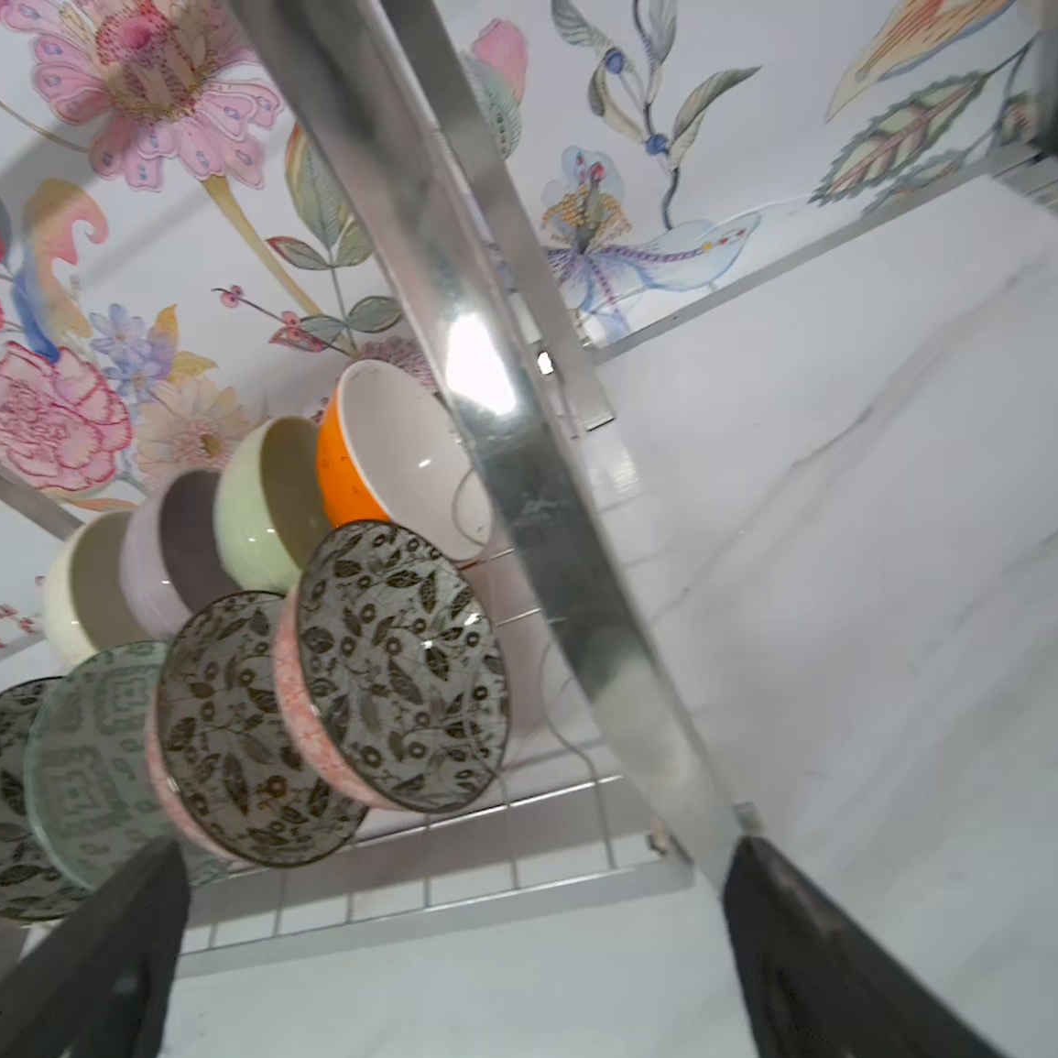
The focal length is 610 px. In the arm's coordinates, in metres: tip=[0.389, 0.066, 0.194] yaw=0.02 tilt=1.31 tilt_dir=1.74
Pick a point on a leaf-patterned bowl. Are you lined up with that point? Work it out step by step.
Leaf-patterned bowl: at (1, 872)
Spot straight below the gripper: (714, 1041)
Gap right in the image ≈ -0.316 m
Gap up in the image ≈ 0.077 m
Image right, in the arm's axes = (cos(yaw), sin(yaw)) = (cos(0.02), sin(0.02)) = (1.000, 0.020)
Image up, in the arm's axes = (-sin(yaw), cos(yaw)) = (-0.020, 1.000)
Move = gap right * image right + gap up * image up = -0.316 * (1.000, 0.020) + 0.077 * (-0.020, 1.000) = (-0.318, 0.071) m
Goal = tip + move = (0.389, 0.066) + (-0.318, 0.071) = (0.071, 0.137) m
Length of the move = sqrt((-0.318)^2 + 0.071^2) = 0.326 m
Lined up (within 0.02 m)? 0.326 >= 0.02, so no
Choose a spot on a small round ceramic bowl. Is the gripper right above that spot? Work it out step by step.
Small round ceramic bowl: at (269, 520)
Spot straight below the gripper: (714, 1041)
Gap right in the image ≈ -0.129 m
Gap up in the image ≈ 0.186 m
Image right, in the arm's axes = (cos(yaw), sin(yaw)) = (cos(0.02), sin(0.02)) = (1.000, 0.020)
Image up, in the arm's axes = (-sin(yaw), cos(yaw)) = (-0.020, 1.000)
Move = gap right * image right + gap up * image up = -0.129 * (1.000, 0.020) + 0.186 * (-0.020, 1.000) = (-0.133, 0.183) m
Goal = tip + move = (0.389, 0.066) + (-0.133, 0.183) = (0.256, 0.249) m
Length of the move = sqrt((-0.133)^2 + 0.183^2) = 0.226 m
Lined up (within 0.02 m)? 0.226 >= 0.02, so no
